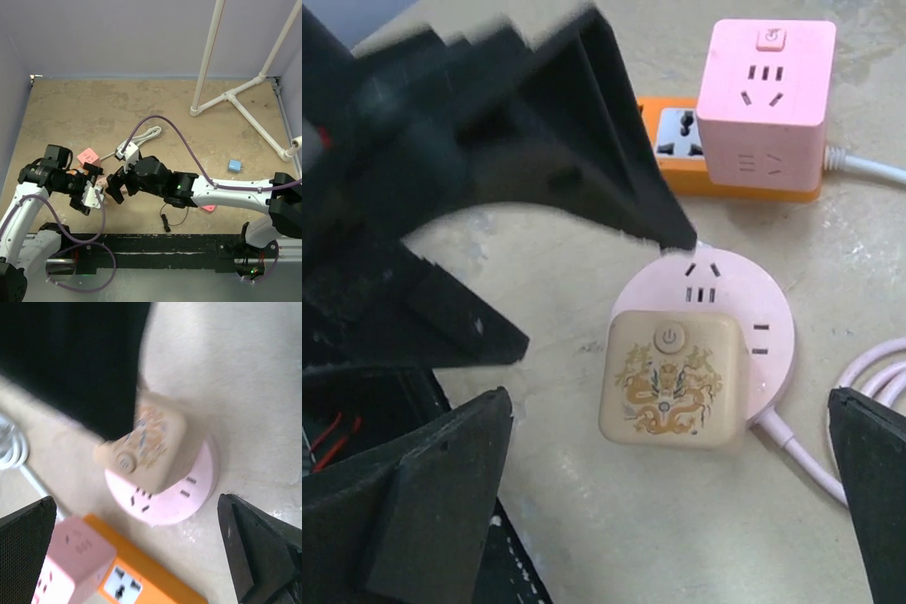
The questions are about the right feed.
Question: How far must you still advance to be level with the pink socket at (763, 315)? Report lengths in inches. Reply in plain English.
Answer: Ignoring sideways offset, the pink socket at (763, 315) is ahead of the fingertips along the approach axis by 4.3in.

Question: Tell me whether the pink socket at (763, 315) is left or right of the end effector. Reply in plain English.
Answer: To line up with the pink socket at (763, 315), the gripper must shift right.

